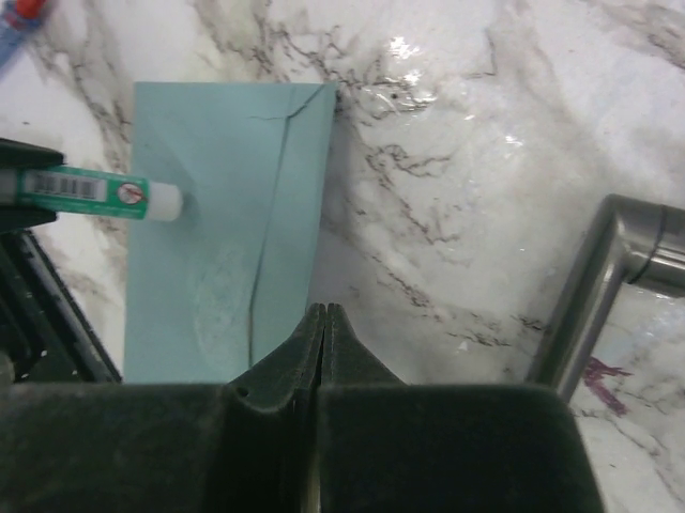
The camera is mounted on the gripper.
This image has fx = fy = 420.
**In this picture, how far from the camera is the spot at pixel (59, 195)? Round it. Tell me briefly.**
16 centimetres or so.

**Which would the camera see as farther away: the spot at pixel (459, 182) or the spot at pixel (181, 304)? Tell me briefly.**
the spot at pixel (181, 304)

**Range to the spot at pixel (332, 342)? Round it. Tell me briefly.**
Maybe 11 centimetres.

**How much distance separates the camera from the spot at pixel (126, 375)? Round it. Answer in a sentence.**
I'd say 24 centimetres.

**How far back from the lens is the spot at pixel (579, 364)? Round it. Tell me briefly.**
Close to 14 centimetres.

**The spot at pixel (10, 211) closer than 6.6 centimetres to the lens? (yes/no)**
no

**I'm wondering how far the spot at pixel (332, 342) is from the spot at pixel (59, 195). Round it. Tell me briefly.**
About 13 centimetres.

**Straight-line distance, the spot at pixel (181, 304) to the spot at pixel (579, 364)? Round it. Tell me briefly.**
18 centimetres or so.

